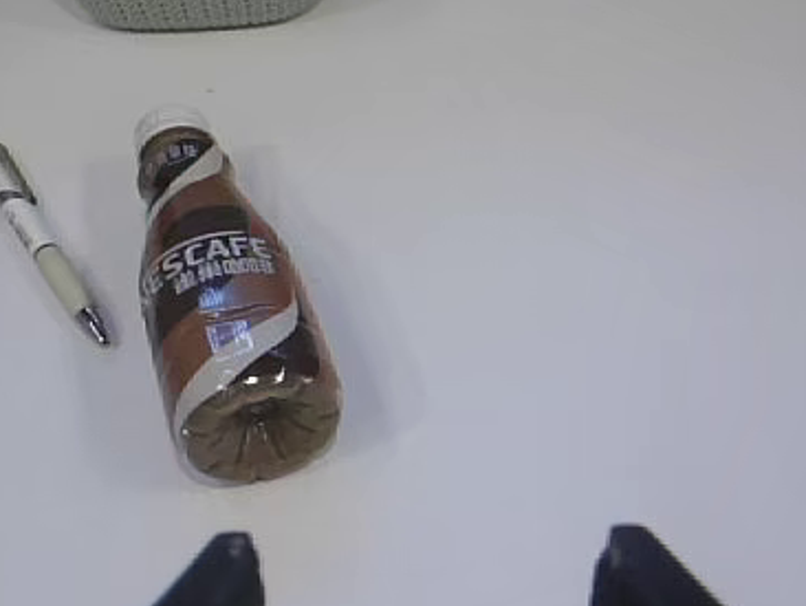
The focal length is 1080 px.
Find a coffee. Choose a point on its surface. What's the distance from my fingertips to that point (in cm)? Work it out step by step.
Where the fingertips would meet: pixel (421, 560), depth ≈ 12.1 cm
Coffee: pixel (223, 303), depth ≈ 35.7 cm
Forward = object depth - fingertip depth = 35.7 - 12.1 = 23.6 cm
Right of the fingertips ≈ -6.8 cm
Down from the fingertips ≈ -3.5 cm
Total distance = √(forward² + right² + down²) = √(23.6² + (-6.8)² + (-3.5)²) = 24.8 cm
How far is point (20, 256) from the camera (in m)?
0.447
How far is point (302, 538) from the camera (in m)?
0.368
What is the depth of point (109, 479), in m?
0.381
